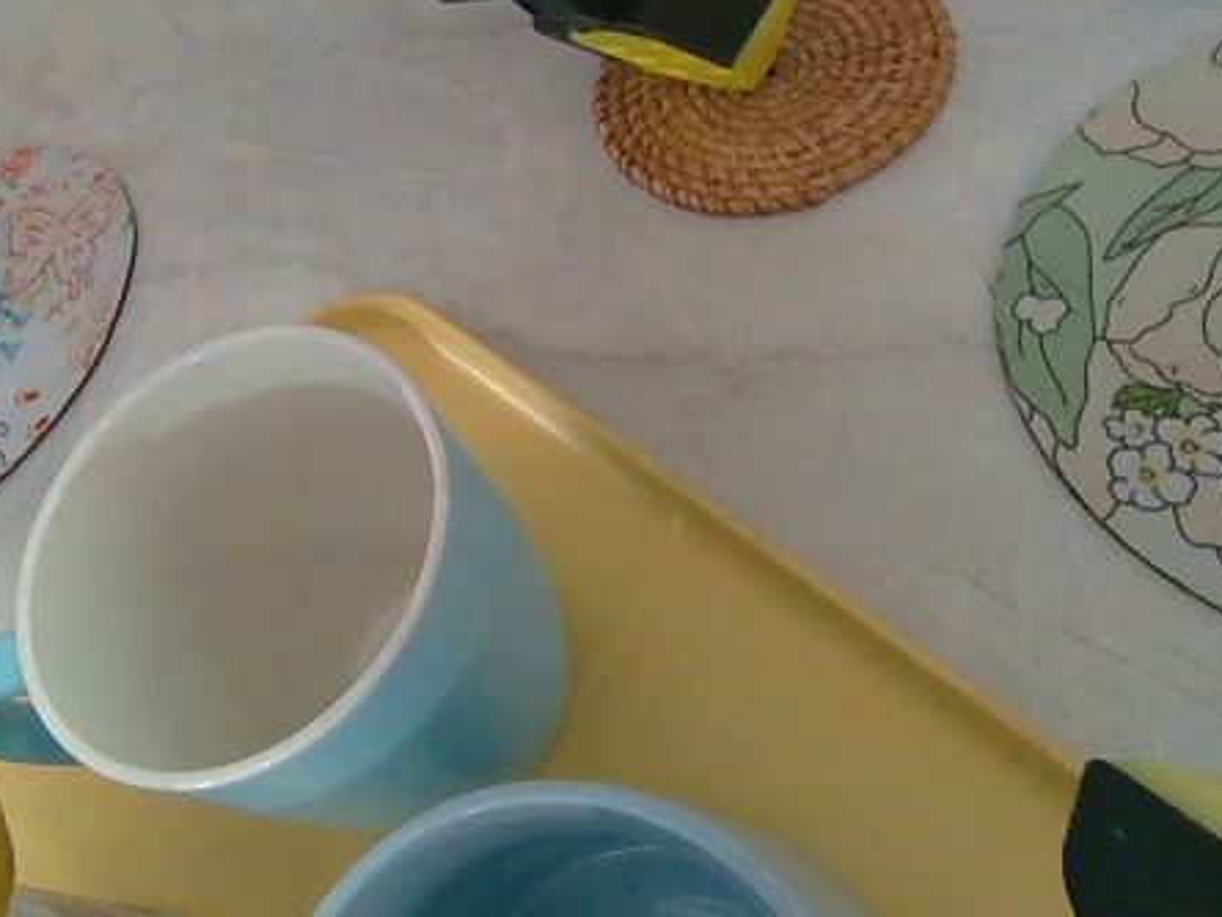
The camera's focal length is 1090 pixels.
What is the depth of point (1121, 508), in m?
0.236
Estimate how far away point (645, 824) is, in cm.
15.7
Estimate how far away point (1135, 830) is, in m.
0.083
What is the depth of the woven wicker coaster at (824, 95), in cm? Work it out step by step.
Actual size ≈ 10.5 cm
Edge pixels: (632, 179), (942, 1)
Apparent size = √((942 − 632)² + (179 − 1)²) = 357 px
Depth = focal length × actual size ÷ apparent size = 1090 × 10.5 ÷ 357 = 32.1 cm
